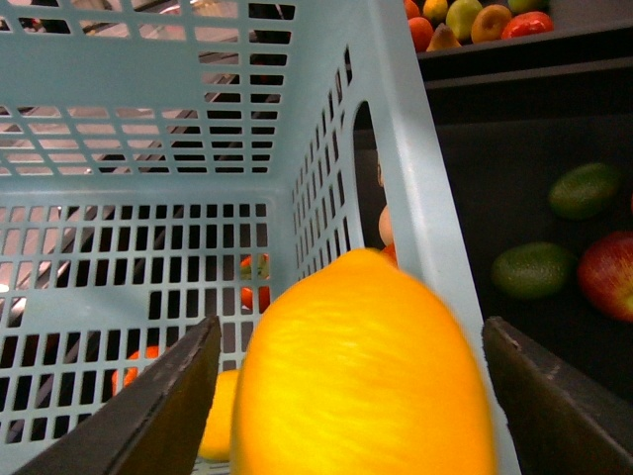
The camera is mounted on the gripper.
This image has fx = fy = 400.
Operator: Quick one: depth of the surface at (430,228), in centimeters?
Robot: 14 cm.
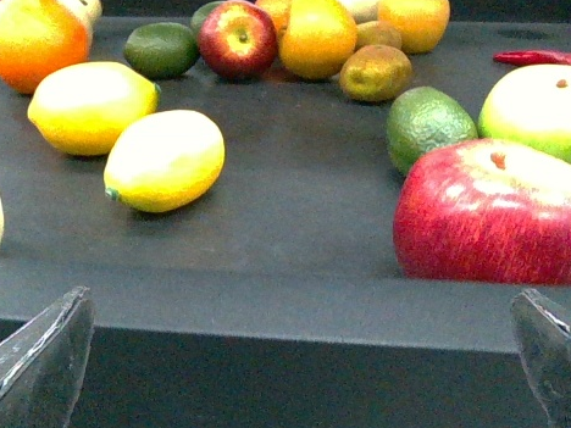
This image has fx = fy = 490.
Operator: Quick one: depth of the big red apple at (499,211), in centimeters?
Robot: 19 cm.
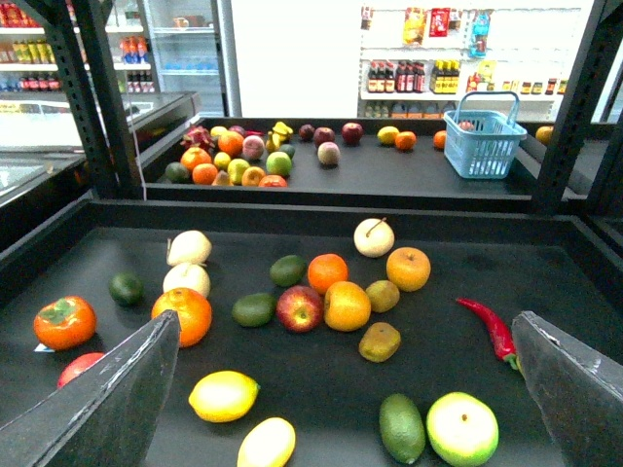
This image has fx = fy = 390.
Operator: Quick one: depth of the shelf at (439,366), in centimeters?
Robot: 62 cm.
